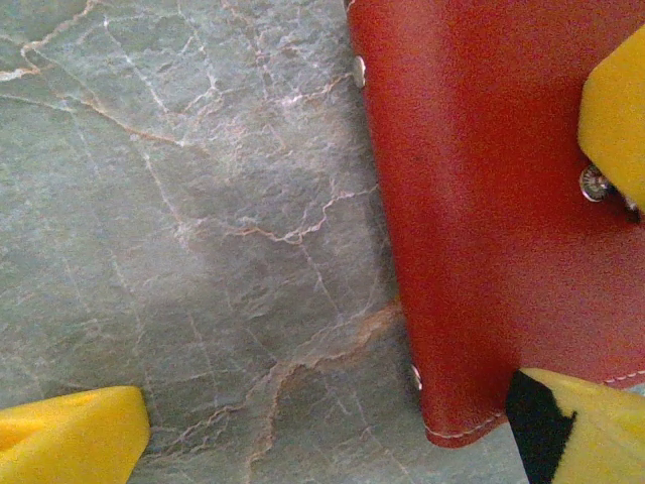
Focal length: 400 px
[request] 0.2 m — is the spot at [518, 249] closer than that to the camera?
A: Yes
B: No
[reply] A: Yes
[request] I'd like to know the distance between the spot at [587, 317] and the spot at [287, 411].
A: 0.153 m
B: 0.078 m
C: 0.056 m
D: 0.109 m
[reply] B: 0.078 m
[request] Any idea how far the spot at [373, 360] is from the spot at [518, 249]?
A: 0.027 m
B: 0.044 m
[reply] B: 0.044 m
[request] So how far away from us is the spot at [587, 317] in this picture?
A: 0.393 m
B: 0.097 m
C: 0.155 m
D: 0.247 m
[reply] B: 0.097 m
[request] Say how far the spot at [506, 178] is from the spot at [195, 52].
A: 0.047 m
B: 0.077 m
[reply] B: 0.077 m
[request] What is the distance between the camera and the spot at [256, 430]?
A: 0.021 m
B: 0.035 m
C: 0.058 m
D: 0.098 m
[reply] D: 0.098 m
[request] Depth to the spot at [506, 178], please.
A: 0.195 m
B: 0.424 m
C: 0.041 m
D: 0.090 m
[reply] D: 0.090 m
